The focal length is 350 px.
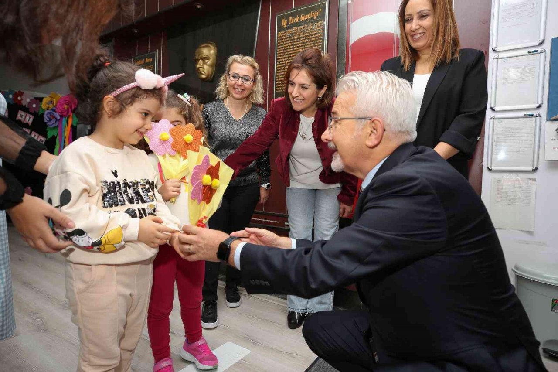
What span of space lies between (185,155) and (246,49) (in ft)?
7.85

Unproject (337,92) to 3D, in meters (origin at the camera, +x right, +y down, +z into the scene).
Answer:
(0.22, -0.36, 1.34)

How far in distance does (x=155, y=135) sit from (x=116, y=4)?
0.65m

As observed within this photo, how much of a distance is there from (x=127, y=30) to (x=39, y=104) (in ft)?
7.73

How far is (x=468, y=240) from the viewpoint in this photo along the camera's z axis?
1003 millimetres

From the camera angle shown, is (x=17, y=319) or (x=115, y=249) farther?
(x=17, y=319)

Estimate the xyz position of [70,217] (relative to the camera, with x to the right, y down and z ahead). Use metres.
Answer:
(-0.58, 0.09, 0.99)

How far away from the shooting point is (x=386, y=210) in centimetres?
95

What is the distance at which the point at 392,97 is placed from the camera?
1.15 m

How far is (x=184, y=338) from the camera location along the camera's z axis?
80.3 inches

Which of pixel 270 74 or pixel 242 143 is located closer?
pixel 242 143

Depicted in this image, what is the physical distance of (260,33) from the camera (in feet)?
10.9

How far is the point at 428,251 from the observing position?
969 millimetres

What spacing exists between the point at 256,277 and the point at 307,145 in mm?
1219

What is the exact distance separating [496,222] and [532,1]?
4.07ft

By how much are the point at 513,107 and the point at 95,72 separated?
2.15 m

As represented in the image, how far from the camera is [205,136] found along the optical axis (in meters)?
2.25

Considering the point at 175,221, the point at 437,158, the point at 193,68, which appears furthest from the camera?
the point at 193,68

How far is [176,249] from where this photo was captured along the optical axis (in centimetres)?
123

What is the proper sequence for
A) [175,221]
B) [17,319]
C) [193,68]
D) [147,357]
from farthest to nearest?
[193,68], [17,319], [147,357], [175,221]

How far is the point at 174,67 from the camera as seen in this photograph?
164 inches

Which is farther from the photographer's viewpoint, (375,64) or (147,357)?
(375,64)

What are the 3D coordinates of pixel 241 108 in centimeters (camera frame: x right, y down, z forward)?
(-25, -52, 237)
